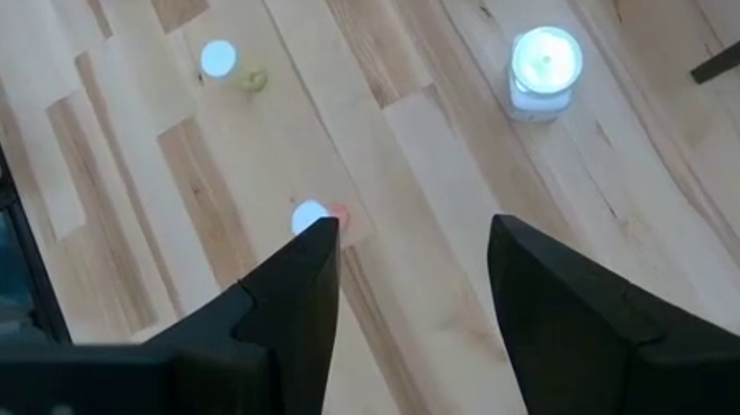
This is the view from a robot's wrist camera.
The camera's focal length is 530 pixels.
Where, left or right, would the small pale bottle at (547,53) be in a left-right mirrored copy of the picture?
Left

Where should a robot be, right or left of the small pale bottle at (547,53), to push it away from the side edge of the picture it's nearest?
Right

